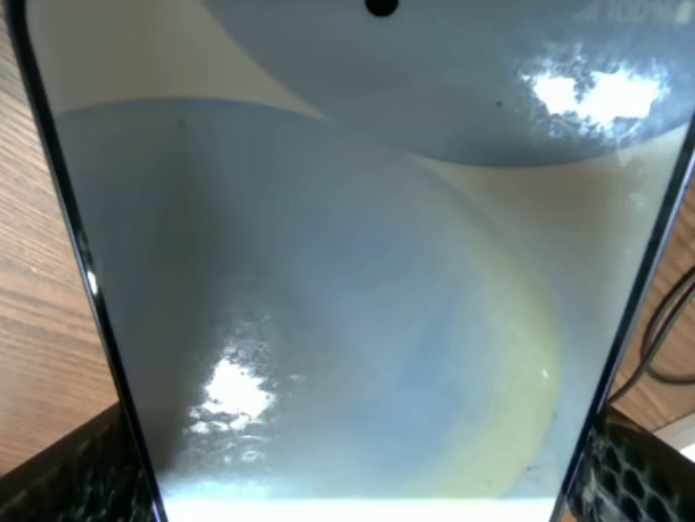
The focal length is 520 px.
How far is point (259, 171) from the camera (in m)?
0.062
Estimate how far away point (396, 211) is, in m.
0.065
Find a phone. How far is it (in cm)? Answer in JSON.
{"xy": [370, 139], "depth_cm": 6.0}
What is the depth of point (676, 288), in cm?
32.5
